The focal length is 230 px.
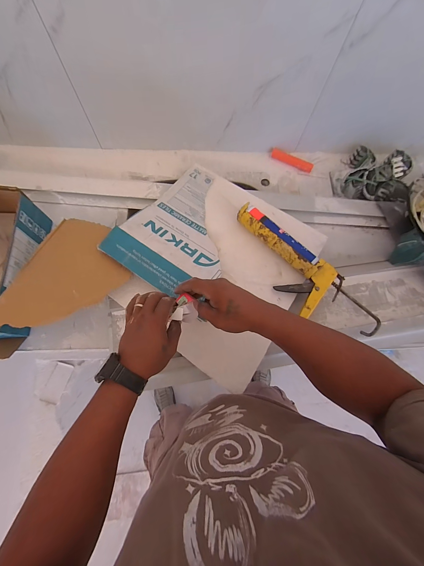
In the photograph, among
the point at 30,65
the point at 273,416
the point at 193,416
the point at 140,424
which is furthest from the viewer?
the point at 140,424

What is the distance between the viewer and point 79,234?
545 millimetres

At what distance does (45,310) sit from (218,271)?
351mm

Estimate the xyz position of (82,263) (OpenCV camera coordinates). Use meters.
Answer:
(-0.282, -0.042, 0.510)

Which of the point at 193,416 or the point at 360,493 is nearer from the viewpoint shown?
the point at 360,493

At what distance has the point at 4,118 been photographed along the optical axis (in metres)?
0.628

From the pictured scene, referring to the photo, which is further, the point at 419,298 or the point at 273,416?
the point at 419,298

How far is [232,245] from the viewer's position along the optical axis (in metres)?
0.574

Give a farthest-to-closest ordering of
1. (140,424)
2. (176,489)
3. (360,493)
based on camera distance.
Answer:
(140,424)
(176,489)
(360,493)

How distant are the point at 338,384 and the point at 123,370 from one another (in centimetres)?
30.6

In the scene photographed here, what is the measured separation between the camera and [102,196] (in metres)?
0.657

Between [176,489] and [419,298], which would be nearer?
[176,489]

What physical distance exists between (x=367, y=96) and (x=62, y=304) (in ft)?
3.889

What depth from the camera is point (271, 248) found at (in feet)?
1.861

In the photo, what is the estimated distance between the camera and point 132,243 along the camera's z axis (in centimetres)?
52.9

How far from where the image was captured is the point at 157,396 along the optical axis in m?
1.237

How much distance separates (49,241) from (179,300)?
362 millimetres

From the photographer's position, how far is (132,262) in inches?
20.48

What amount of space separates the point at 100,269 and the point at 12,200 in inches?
9.62

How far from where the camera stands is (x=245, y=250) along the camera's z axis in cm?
56.9

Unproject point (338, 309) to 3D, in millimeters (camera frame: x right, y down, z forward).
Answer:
(308, 65, 565)

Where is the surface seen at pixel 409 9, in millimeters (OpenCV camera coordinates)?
(589, -812, 694)

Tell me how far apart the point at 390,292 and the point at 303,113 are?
0.524m
